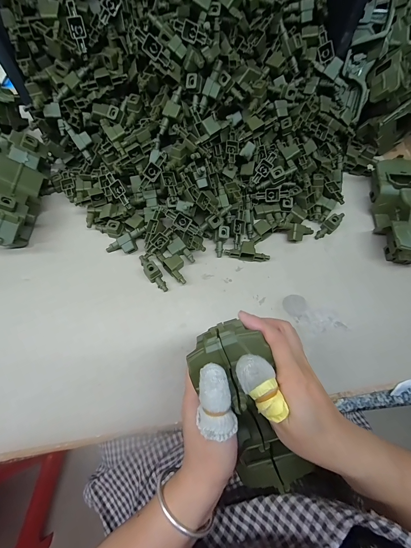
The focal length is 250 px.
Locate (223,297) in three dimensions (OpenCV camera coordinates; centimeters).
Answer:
(2.6, 3.5, 37.1)

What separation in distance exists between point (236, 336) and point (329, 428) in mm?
104

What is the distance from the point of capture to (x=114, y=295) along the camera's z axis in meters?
0.38

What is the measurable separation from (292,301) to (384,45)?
17.05 inches

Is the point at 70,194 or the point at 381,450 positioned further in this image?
the point at 70,194

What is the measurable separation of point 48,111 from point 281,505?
23.11 inches

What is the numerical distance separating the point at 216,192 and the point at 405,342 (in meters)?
0.35

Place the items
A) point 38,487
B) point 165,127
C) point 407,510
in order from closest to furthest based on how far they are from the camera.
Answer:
1. point 407,510
2. point 165,127
3. point 38,487

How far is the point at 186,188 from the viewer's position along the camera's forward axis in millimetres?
381

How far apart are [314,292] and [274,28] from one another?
411 mm

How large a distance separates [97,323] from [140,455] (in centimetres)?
25.3

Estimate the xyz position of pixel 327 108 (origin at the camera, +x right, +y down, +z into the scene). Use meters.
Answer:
(0.203, -0.275, 0.422)

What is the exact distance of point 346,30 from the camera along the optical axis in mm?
378

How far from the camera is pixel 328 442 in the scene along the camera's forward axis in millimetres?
209

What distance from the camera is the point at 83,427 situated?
0.31 m

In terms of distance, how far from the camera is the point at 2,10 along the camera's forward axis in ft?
1.10

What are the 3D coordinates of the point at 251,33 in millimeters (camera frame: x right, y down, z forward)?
(70, -365, 387)

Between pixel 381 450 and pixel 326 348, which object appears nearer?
pixel 381 450

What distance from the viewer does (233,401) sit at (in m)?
0.22

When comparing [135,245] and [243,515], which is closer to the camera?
[243,515]

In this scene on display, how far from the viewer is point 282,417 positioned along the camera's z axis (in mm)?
206

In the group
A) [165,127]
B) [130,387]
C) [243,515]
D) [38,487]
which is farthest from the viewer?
[38,487]

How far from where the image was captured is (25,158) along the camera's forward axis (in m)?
0.39
